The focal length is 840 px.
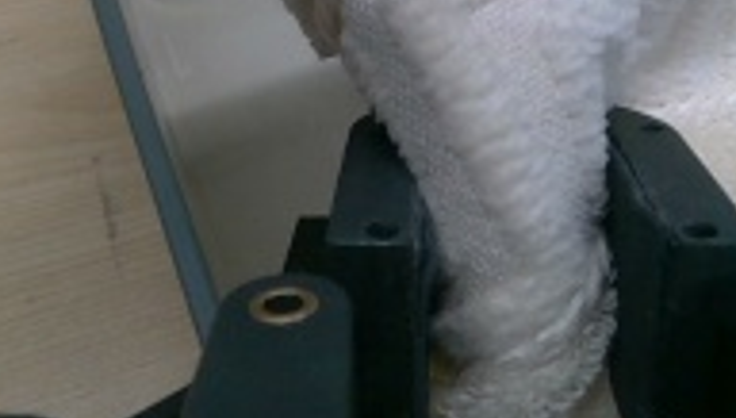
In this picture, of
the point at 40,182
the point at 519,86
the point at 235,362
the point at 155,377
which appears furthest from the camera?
the point at 40,182

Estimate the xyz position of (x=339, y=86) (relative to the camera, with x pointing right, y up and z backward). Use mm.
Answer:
(-9, 41, -272)

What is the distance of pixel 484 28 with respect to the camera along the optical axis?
0.275 feet

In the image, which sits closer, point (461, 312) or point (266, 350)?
point (266, 350)

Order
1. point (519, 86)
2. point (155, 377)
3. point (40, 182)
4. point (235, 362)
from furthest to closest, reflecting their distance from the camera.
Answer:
point (40, 182)
point (155, 377)
point (519, 86)
point (235, 362)

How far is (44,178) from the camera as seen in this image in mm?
252

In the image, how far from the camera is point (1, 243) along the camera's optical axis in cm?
24.1

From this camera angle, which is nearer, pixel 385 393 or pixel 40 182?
pixel 385 393

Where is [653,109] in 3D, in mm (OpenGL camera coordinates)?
(39, 14, -110)

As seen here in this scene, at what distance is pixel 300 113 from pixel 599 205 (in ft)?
0.598

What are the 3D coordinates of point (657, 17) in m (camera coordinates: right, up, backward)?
(0.037, 0.024, -0.101)

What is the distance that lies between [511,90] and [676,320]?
28mm

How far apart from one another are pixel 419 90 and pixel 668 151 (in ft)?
0.093

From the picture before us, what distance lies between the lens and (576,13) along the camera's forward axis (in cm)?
8.8

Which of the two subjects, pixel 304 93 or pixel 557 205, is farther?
pixel 304 93

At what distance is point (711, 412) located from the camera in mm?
80

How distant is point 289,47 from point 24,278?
0.107 m

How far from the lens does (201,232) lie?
24.4cm

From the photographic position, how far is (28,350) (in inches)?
8.91

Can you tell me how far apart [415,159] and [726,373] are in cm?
3.7

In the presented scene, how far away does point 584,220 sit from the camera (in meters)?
0.090

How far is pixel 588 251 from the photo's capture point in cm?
9.0

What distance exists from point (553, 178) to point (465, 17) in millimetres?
19
